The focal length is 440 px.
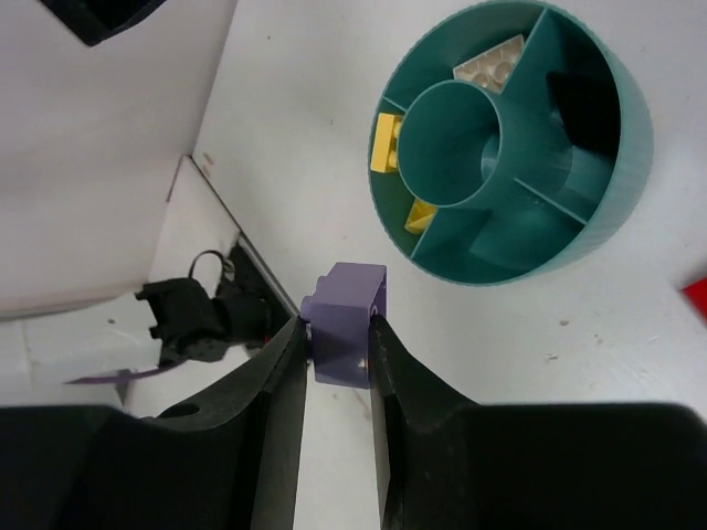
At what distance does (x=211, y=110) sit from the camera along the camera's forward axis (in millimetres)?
601

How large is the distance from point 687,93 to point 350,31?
0.284 metres

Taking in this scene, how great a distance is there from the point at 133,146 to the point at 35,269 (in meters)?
0.251

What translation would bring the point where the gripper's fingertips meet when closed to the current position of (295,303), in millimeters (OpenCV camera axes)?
(-65, 21, 358)

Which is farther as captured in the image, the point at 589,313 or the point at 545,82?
the point at 589,313

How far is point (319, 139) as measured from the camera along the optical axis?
0.455 meters

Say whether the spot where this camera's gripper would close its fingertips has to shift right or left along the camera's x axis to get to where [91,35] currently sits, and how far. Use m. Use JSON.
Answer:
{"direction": "left", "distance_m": 0.088}

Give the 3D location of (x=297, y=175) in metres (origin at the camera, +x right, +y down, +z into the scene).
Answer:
(-0.064, -0.104, 0.485)

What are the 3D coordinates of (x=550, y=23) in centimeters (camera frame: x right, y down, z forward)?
(9.3, -11.7, 20.6)

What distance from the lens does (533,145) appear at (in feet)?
0.736

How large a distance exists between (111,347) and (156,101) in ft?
1.176

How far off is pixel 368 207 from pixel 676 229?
243mm

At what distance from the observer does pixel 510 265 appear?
272 millimetres

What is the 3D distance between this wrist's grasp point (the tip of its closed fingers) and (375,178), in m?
0.161

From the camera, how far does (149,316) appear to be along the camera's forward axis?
42.7cm

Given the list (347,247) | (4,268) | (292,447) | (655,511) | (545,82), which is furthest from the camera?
(4,268)

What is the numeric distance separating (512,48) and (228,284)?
460 millimetres

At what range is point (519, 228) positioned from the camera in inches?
11.27

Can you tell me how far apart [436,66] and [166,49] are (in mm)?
429

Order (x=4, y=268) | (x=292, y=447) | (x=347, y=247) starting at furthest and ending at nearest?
1. (x=4, y=268)
2. (x=347, y=247)
3. (x=292, y=447)

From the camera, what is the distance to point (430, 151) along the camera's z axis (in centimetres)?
25.4

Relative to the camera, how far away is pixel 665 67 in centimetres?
24.7

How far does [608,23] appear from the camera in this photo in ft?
0.869

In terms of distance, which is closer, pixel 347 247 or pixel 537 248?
pixel 537 248

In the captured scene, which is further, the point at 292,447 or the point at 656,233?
the point at 656,233

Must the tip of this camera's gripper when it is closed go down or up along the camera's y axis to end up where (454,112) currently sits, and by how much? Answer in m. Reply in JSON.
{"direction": "up", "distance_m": 0.107}

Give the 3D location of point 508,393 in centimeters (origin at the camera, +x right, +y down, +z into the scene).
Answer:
(11.7, 9.6, 33.3)
